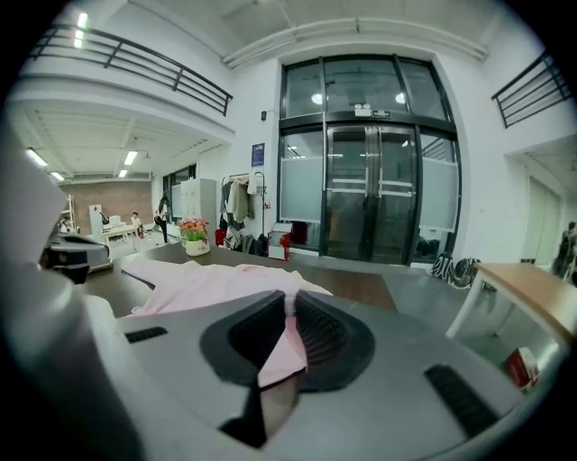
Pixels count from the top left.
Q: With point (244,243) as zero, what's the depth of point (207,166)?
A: 0.78 m.
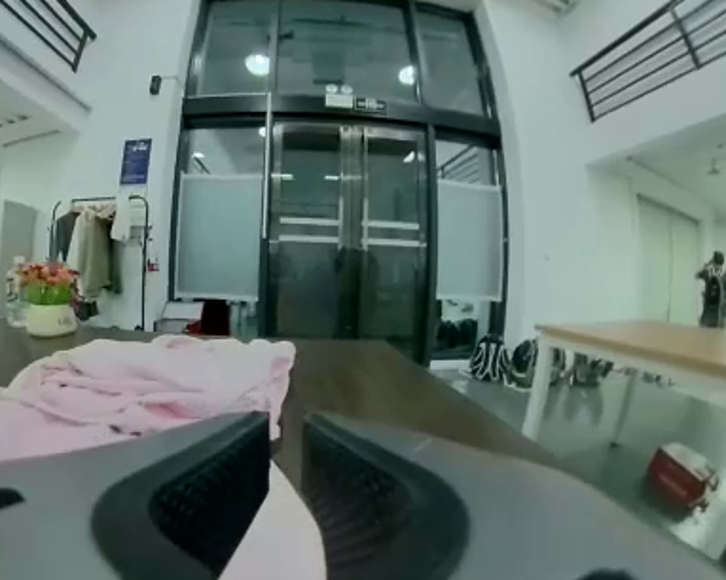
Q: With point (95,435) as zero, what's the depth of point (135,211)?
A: 1.68 m.
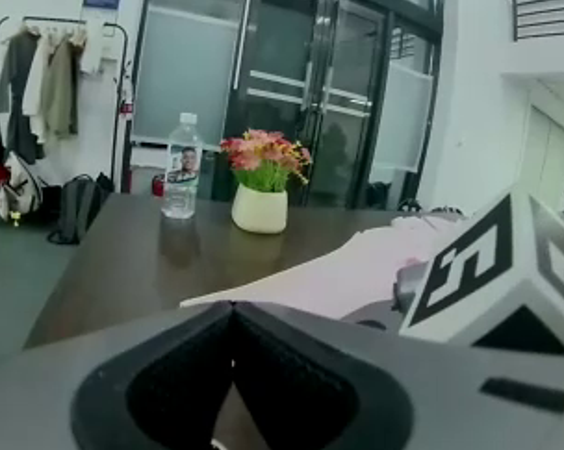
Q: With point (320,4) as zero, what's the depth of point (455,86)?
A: 0.68 m.
